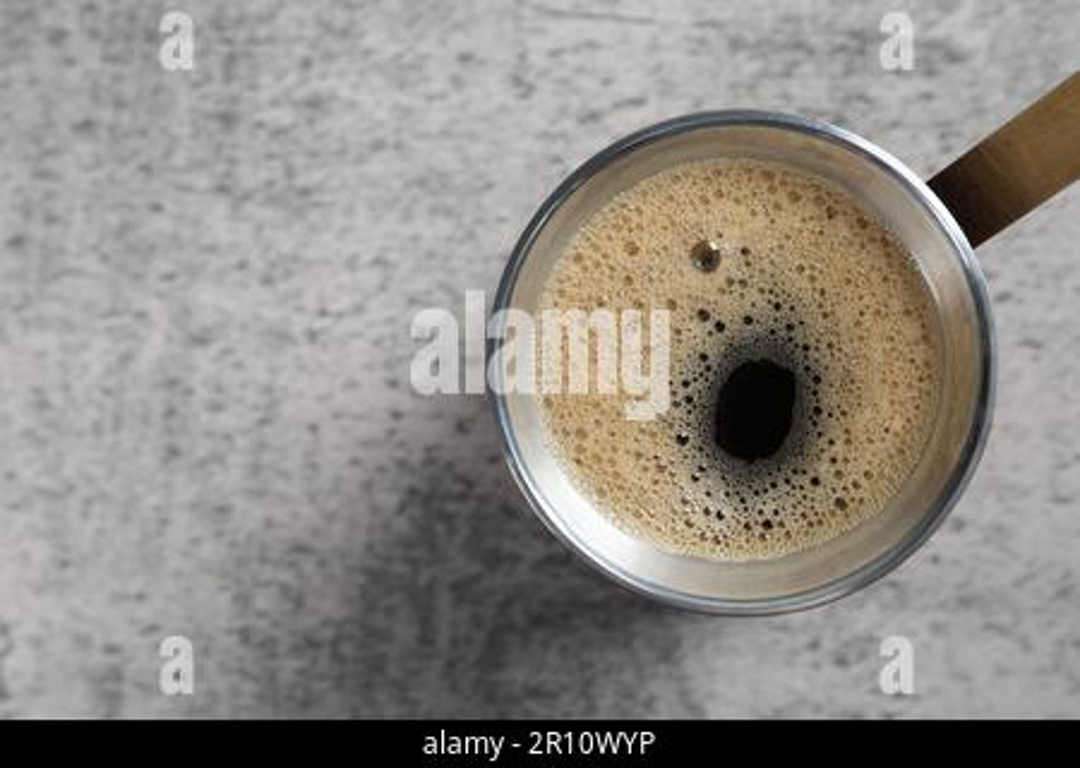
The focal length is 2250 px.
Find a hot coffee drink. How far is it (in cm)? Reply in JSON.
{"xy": [752, 363], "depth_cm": 38.0}
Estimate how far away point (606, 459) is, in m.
0.383
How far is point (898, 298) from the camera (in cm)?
38.0
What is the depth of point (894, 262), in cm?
38.1
